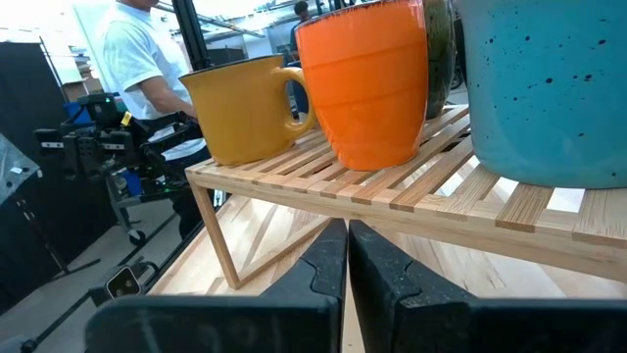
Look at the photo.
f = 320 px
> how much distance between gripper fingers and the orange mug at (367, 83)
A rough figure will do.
0.13 m.
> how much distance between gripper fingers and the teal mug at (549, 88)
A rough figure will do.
0.11 m.
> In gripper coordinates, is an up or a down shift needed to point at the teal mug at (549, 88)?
Up.
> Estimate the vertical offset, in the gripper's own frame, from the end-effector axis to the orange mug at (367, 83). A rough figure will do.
Up: 0.04 m.
